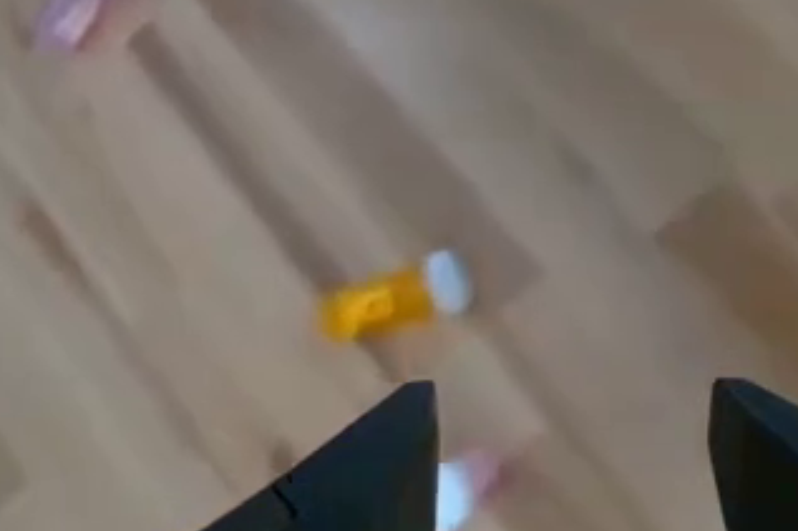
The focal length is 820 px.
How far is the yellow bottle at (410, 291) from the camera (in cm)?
36.1
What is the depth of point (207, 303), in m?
0.390
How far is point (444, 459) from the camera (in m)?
0.360
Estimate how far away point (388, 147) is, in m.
0.372
